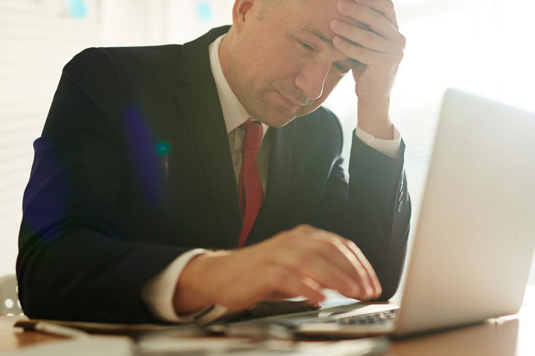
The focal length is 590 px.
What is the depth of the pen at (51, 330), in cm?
74.8
